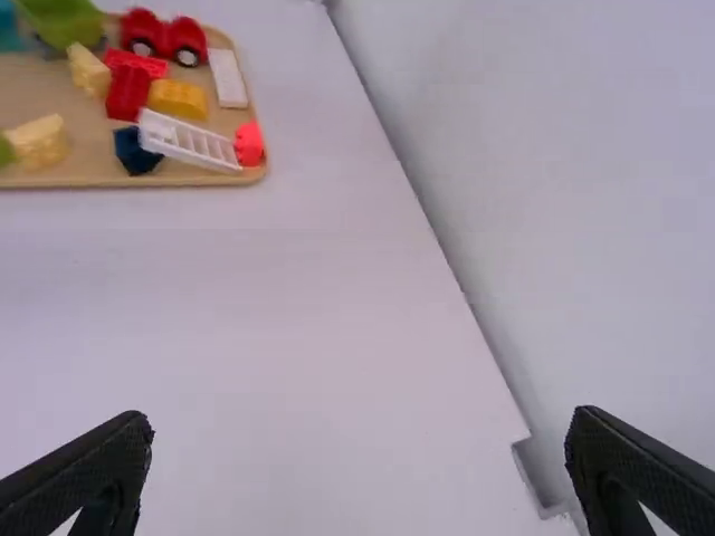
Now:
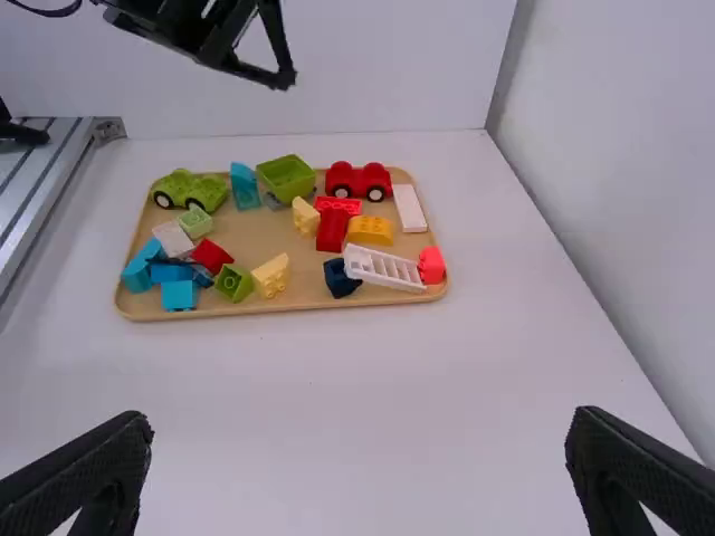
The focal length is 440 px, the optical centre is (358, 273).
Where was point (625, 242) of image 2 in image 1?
[442, 135]
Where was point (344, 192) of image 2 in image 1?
[146, 49]
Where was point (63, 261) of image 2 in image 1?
out of view
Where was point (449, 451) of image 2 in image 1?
[259, 338]
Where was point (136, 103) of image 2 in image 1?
out of view
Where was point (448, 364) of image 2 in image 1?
[263, 251]
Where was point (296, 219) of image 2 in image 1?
[75, 73]
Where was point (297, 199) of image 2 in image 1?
[76, 46]
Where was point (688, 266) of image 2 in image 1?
[491, 159]
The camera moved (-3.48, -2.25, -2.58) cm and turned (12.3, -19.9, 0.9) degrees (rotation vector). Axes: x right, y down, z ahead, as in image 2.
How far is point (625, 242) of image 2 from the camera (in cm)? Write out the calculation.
Match in image 1: (442, 135)
Lens distortion: small
Without the rotation = (442, 135) rotated by (-12.3, 19.9, -0.9) degrees = (609, 220)
Shift in y = 220 - 242 = -22 px
Pixels from centre = 220 - 273 = -53 px
Depth = (focal length * move down - pixels from centre * move ahead) / shift = (440 * (-2.25) - (-53) * (-2.58)) / (-22) = (-990 - 136.74) / (-22) = -1126.74 / (-22) = 51.2 cm
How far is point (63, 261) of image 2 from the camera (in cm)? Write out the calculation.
Match in image 1: out of view, so can't triangulate
Depth by eye ~ 52.5 cm
